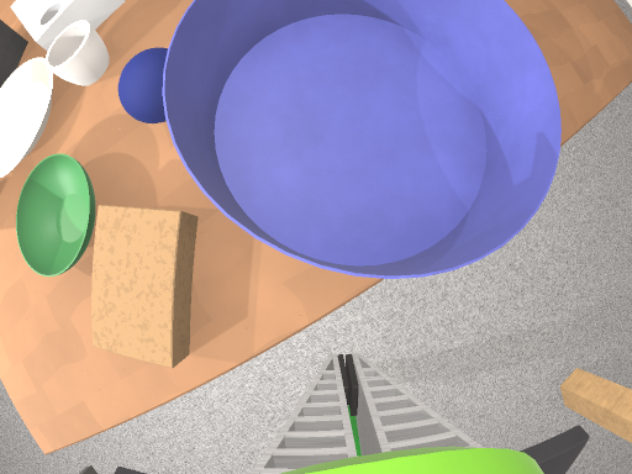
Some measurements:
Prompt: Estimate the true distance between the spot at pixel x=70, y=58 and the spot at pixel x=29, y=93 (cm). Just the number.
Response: 11.9

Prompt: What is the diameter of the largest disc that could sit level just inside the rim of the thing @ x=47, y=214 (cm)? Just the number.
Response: 9.3

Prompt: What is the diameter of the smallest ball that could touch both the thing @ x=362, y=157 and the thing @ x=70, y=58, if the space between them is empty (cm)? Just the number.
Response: 12.6

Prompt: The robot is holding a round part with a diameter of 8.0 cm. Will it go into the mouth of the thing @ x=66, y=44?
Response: No

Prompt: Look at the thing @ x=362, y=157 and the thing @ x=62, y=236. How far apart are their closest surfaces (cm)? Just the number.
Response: 9.4

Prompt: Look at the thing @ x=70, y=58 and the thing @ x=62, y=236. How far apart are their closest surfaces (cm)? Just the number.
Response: 7.3

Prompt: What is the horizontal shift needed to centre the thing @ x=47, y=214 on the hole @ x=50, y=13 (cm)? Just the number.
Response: 21.1

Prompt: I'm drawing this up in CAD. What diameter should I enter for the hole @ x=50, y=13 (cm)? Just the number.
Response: 2.9

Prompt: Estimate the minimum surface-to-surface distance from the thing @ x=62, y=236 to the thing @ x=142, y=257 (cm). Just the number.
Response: 0.8

